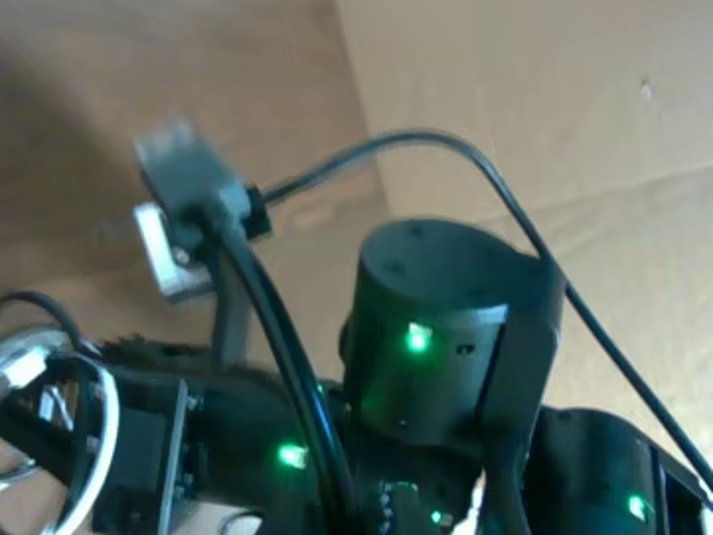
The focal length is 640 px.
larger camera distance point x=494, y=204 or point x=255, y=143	point x=494, y=204
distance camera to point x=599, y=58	793 millimeters
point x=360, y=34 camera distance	911 millimeters
